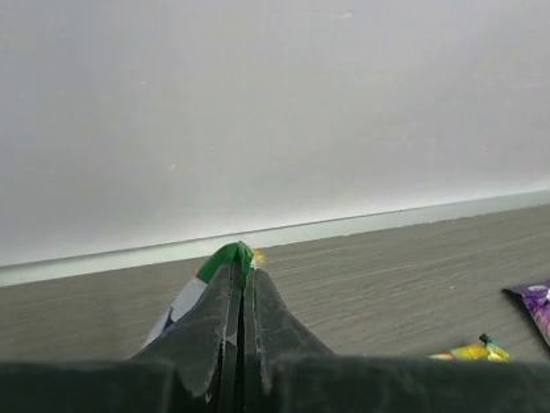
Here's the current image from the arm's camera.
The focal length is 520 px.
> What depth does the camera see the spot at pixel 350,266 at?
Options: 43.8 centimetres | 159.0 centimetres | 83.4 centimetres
43.8 centimetres
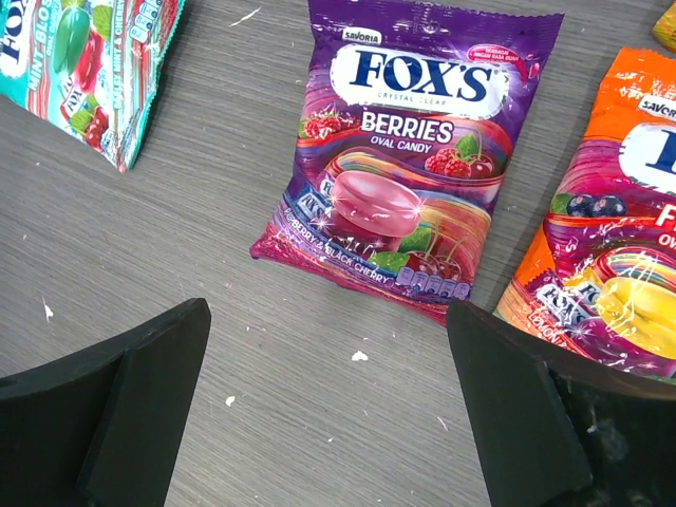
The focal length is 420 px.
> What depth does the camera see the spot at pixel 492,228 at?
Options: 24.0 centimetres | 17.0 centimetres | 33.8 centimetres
24.0 centimetres
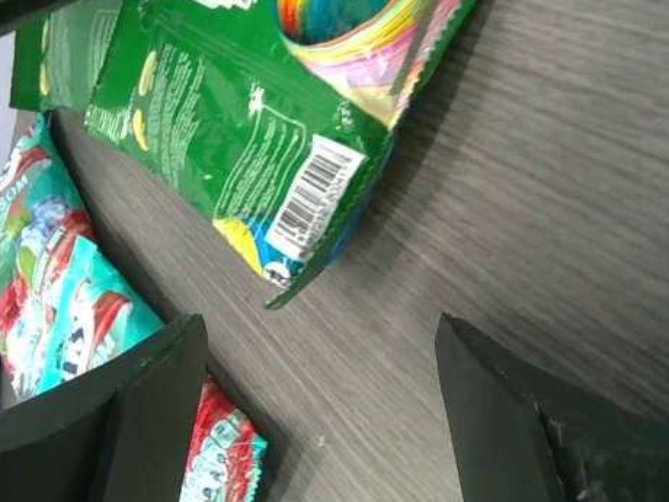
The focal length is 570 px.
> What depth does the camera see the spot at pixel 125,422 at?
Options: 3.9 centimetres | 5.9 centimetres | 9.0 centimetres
9.0 centimetres
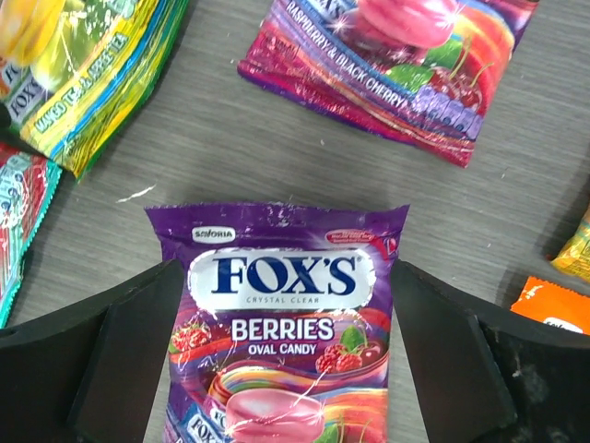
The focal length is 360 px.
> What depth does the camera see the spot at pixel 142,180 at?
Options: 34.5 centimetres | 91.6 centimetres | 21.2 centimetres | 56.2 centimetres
21.2 centimetres
